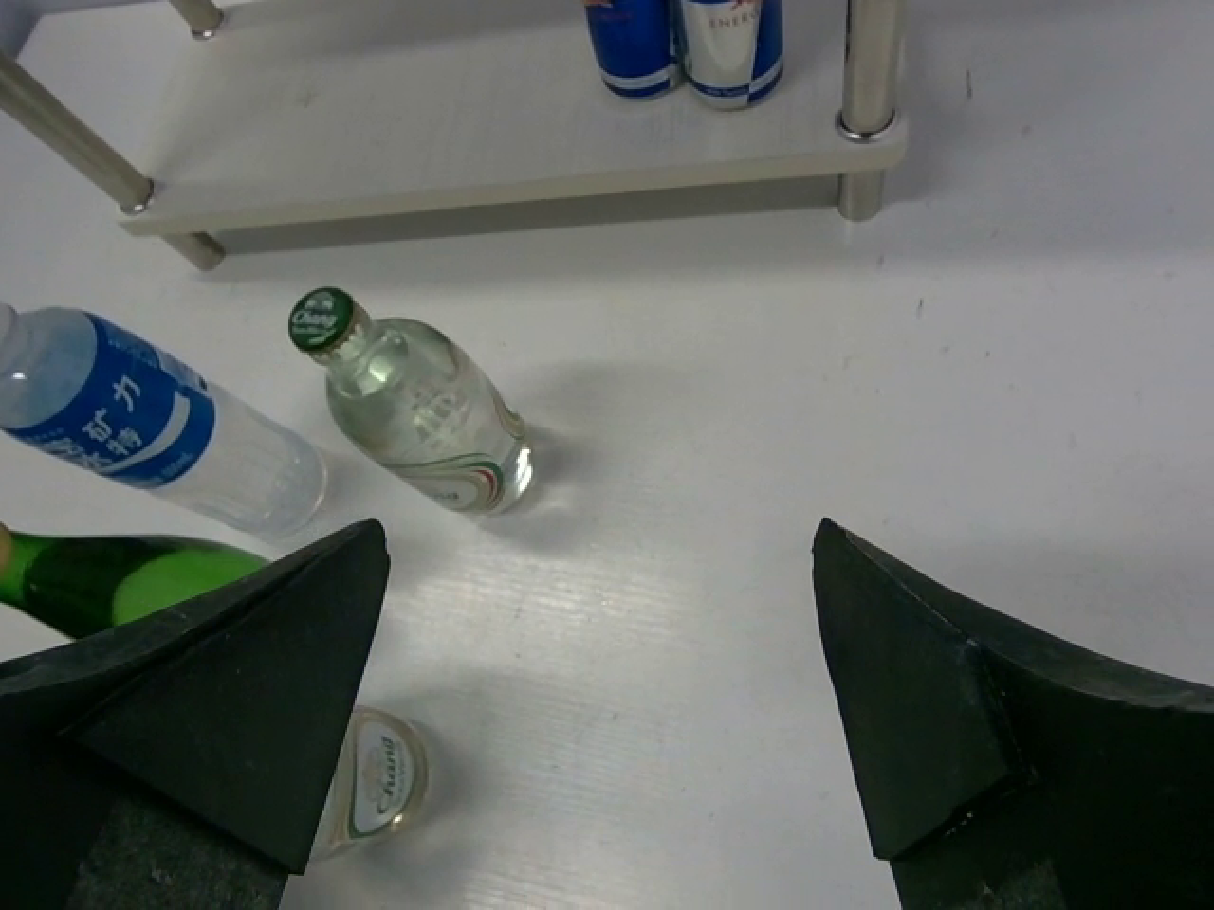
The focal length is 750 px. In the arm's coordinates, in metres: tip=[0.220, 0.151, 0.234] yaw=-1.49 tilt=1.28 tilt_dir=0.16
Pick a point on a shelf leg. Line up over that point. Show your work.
Shelf leg: at (875, 122)
Going straight down, the gripper lands at: (739, 668)
Error right in the picture ≈ 0.091 m
Error up in the picture ≈ 0.254 m
Picture right, in the arm's axes = (cos(yaw), sin(yaw)) = (cos(-1.49), sin(-1.49)) = (0.081, -0.997)
Picture up, in the arm's axes = (-sin(yaw), cos(yaw)) = (0.997, 0.081)
Move = error right · picture right + error up · picture up = 0.091 · (0.081, -0.997) + 0.254 · (0.997, 0.081) = (0.261, -0.070) m
Target = tip + move = (0.220, 0.151) + (0.261, -0.070) = (0.481, 0.081) m
Distance to move = √(0.261² + (-0.070)²) = 0.270 m
Lined up before the move (within 0.02 m)? 0.270 ≥ 0.02, so no
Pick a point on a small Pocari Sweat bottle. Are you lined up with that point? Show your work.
Small Pocari Sweat bottle: at (95, 397)
Going straight down, the gripper lands at: (739, 668)
Error right in the picture ≈ -0.242 m
Error up in the picture ≈ 0.097 m
Picture right, in the arm's axes = (cos(yaw), sin(yaw)) = (cos(-1.49), sin(-1.49)) = (0.081, -0.997)
Picture up, in the arm's axes = (-sin(yaw), cos(yaw)) = (0.997, 0.081)
Move = error right · picture right + error up · picture up = -0.242 · (0.081, -0.997) + 0.097 · (0.997, 0.081) = (0.077, 0.249) m
Target = tip + move = (0.220, 0.151) + (0.077, 0.249) = (0.297, 0.400) m
Distance to move = √(0.077² + 0.249²) = 0.261 m
Lined up (within 0.02 m)? 0.261 ≥ 0.02, so no
